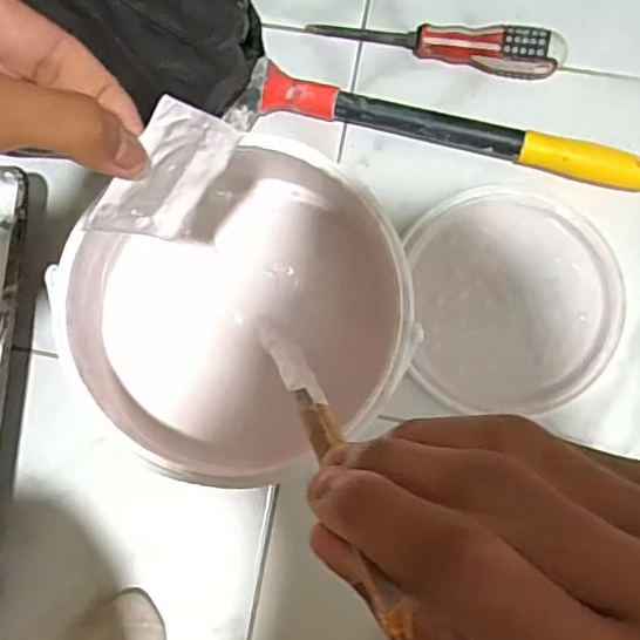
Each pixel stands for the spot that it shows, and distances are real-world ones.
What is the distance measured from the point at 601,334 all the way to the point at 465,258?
0.117 metres

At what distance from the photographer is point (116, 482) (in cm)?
51.5

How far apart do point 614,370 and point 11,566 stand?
483 mm

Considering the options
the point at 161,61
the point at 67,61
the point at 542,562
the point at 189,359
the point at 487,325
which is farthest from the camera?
the point at 487,325

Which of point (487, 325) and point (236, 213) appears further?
point (487, 325)

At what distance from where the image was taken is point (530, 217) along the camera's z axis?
512 mm

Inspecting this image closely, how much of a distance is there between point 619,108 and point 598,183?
74 mm

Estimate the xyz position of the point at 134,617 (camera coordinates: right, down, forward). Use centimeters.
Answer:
(-13.4, 21.5, 47.5)

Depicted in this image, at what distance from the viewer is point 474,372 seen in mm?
502

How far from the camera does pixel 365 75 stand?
543 mm

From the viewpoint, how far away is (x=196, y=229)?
15.61 inches

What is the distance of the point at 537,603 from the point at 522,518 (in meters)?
0.017

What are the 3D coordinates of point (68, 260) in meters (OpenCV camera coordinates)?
(-0.132, -0.031, 0.345)

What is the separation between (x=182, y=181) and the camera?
0.885 feet

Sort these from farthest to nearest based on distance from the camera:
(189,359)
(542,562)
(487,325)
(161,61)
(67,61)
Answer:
(487,325) > (161,61) > (189,359) > (67,61) > (542,562)

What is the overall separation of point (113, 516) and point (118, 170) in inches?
14.39

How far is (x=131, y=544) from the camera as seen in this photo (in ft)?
1.664

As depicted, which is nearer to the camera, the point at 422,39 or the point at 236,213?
the point at 236,213

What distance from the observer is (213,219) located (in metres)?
0.398

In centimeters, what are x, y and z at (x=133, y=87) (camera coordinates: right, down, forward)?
(-13.1, -16.3, 46.2)

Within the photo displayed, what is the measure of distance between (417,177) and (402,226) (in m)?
0.044

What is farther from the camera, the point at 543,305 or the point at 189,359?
the point at 543,305

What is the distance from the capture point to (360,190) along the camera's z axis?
337mm
